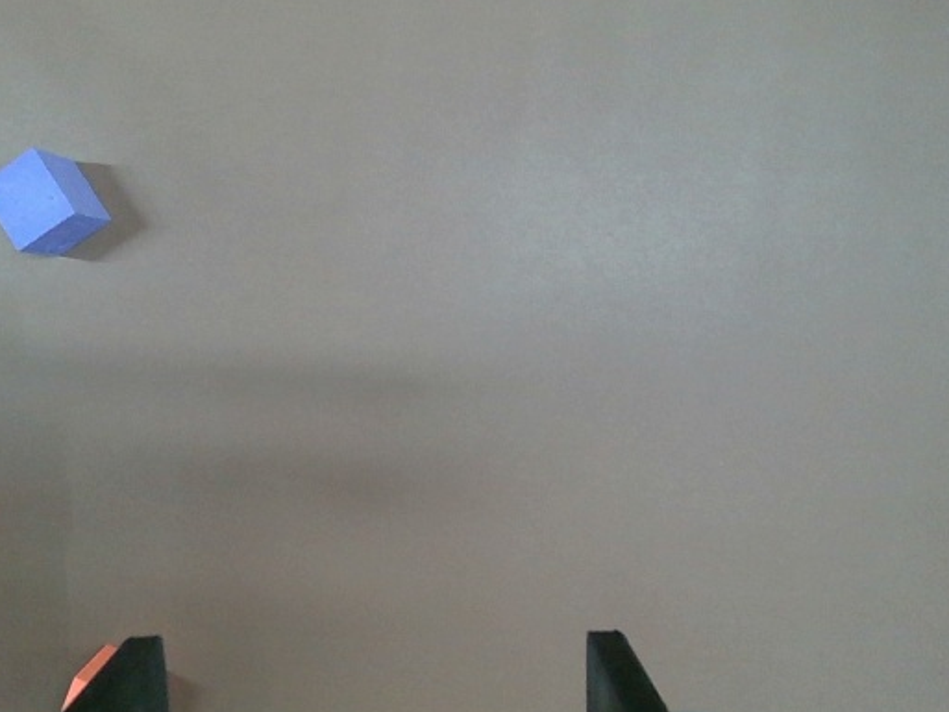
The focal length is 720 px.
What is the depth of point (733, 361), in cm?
60.5
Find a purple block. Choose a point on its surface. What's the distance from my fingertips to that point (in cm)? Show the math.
Where the fingertips would meet: pixel (379, 642), depth: about 16.4 cm
Purple block: pixel (45, 198), depth: about 57.0 cm
Ahead = object depth - fingertip depth = 57.0 - 16.4 = 40.6 cm
Right of the fingertips: about -29.5 cm
Down from the fingertips: about -20.7 cm
Straight-line distance = sqrt(ahead^2 + right^2 + down^2) = sqrt(40.6^2 + (-29.5)^2 + (-20.7)^2) = 54.3 cm
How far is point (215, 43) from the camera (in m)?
0.60
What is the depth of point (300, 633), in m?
0.67
